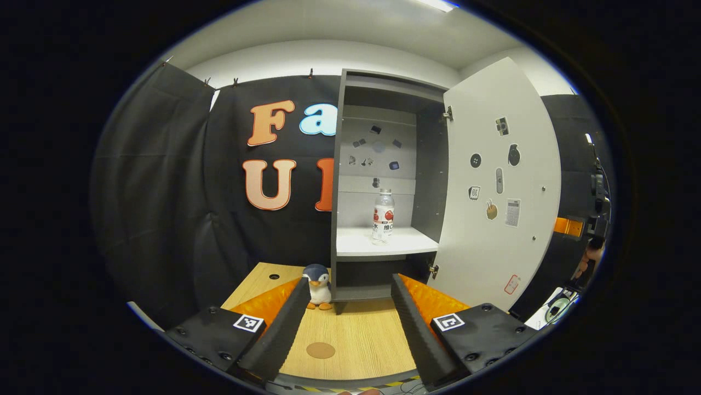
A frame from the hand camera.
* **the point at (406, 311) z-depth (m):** 0.094
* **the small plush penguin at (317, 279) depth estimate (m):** 0.587
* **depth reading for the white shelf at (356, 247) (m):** 0.554
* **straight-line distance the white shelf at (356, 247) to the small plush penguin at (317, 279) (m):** 0.218
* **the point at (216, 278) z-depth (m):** 0.738
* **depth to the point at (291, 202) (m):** 0.903
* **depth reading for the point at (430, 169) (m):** 0.665
